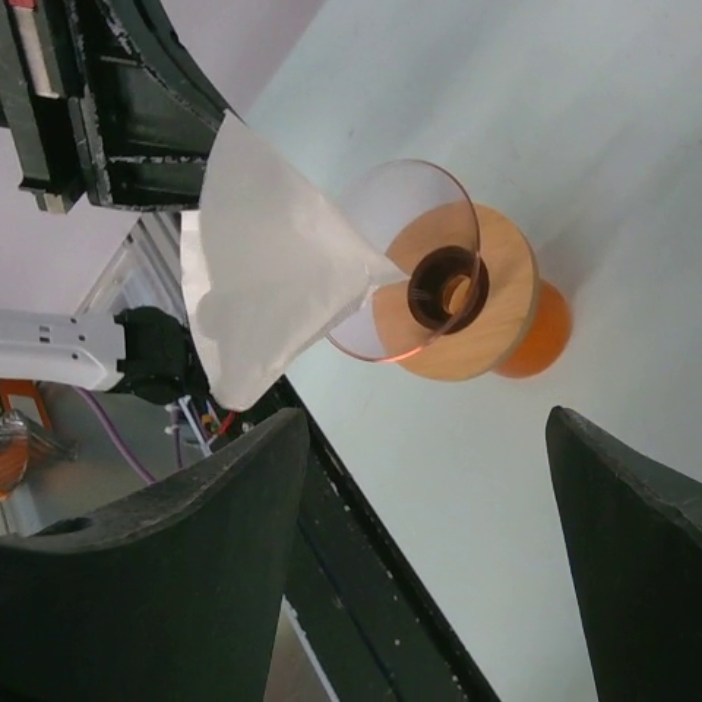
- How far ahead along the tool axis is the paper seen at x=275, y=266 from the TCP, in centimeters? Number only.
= 10.4
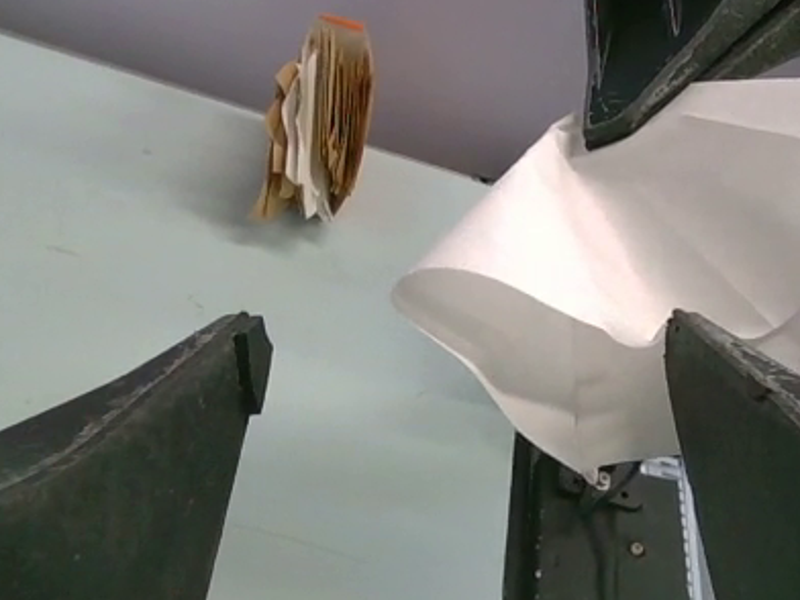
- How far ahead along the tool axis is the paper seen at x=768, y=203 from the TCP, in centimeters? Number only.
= 2.4
